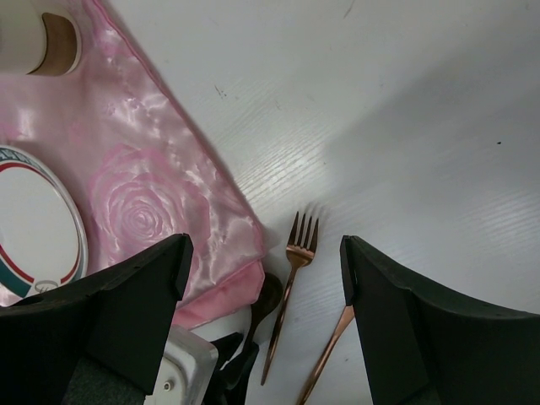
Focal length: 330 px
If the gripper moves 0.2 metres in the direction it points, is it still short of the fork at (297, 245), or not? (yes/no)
No.

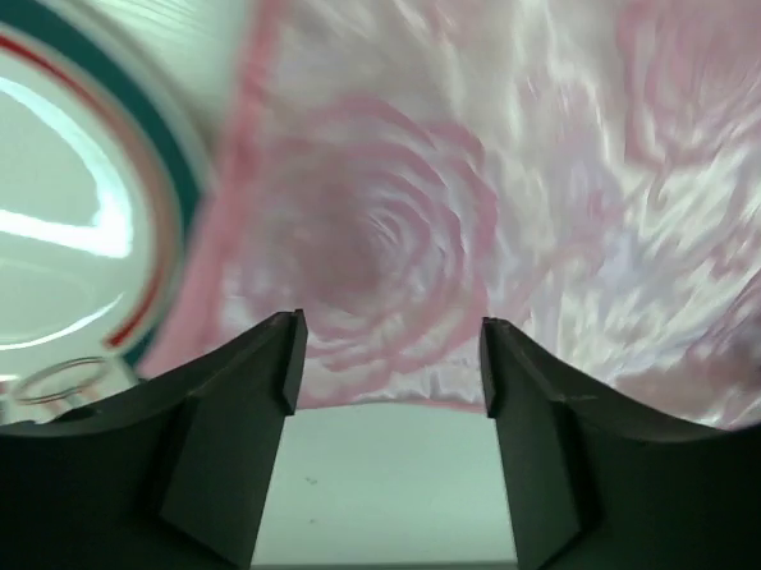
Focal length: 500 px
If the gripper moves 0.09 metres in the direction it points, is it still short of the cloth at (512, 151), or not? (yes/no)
Yes.

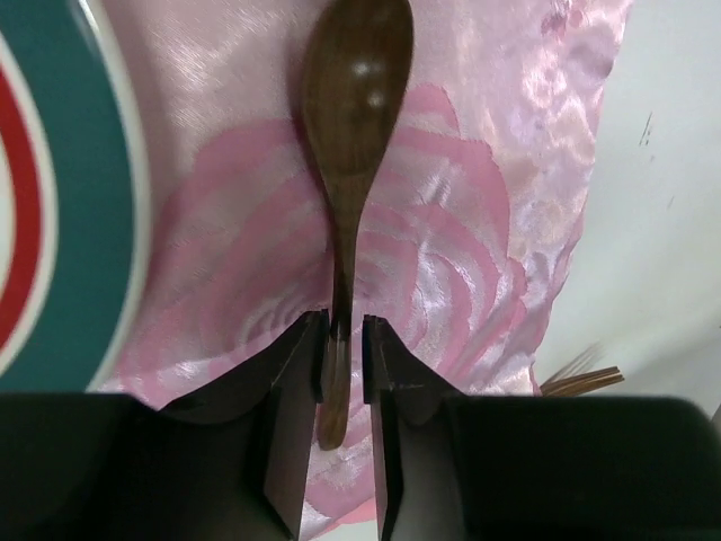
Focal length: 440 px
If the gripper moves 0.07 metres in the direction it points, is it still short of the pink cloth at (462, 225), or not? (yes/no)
No.

